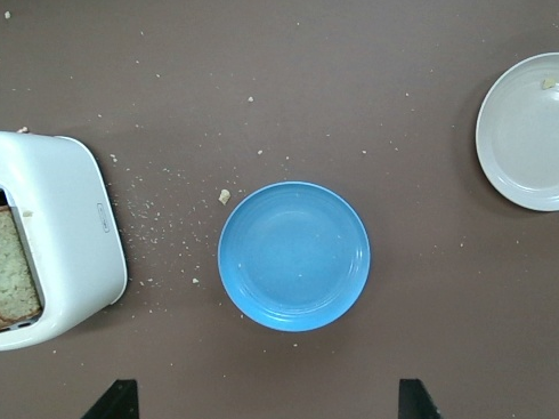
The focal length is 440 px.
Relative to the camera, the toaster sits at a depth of 45.1cm.
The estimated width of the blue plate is 19.5cm.
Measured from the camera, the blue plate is 59.0cm away.
